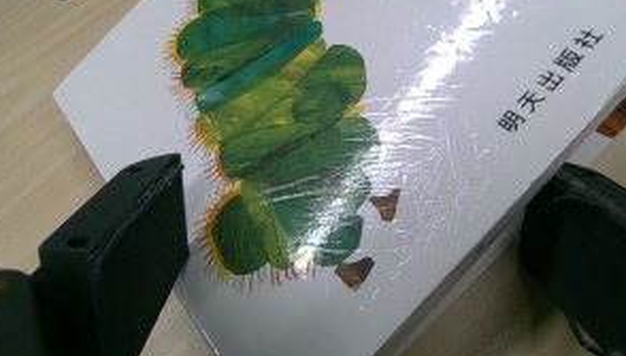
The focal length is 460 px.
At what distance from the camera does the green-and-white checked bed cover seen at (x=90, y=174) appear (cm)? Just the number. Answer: not in the image
